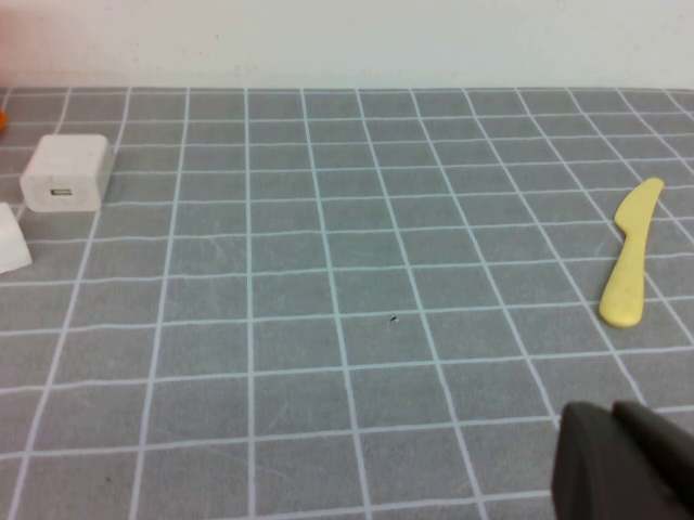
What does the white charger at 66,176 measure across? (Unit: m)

About 0.05 m, judging by the image.

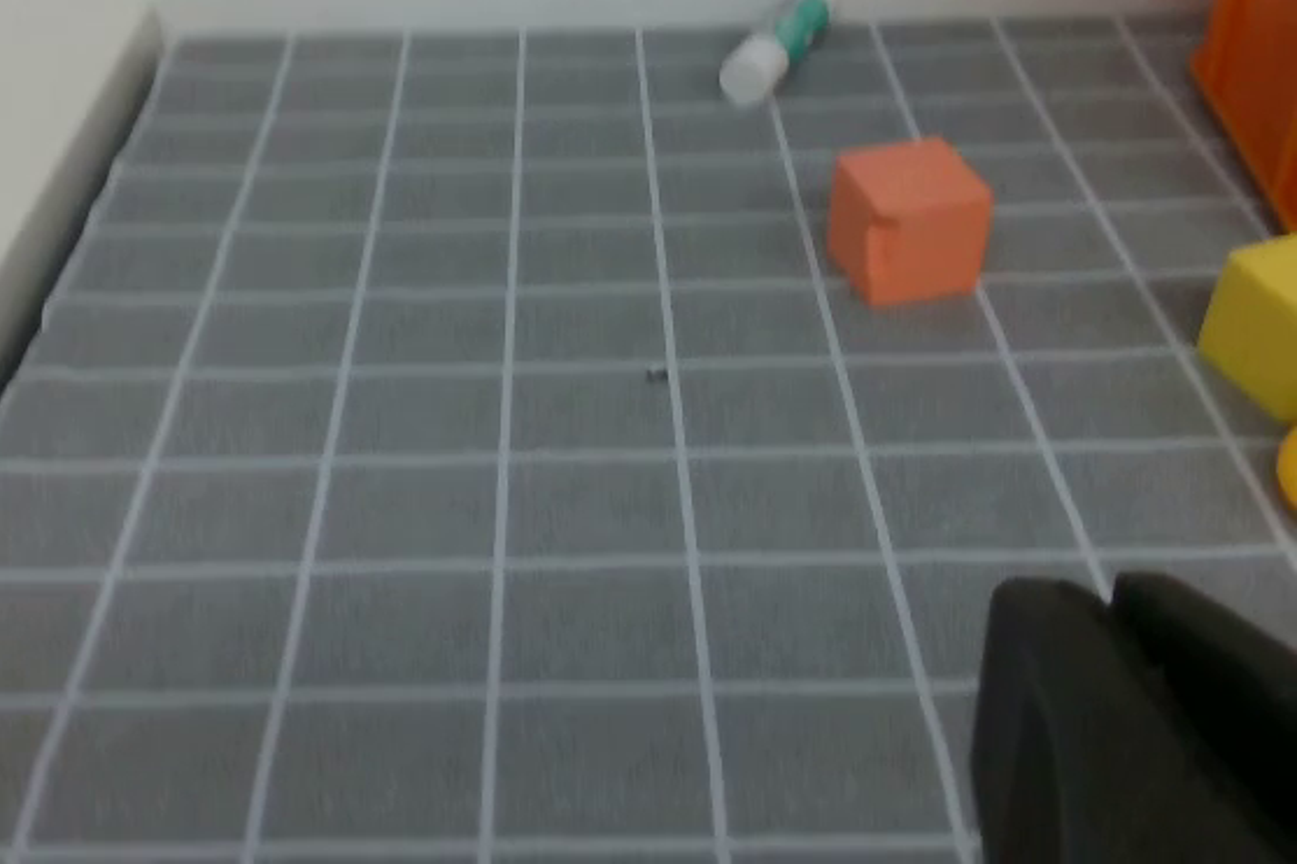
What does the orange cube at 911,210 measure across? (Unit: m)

About 0.05 m, judging by the image.

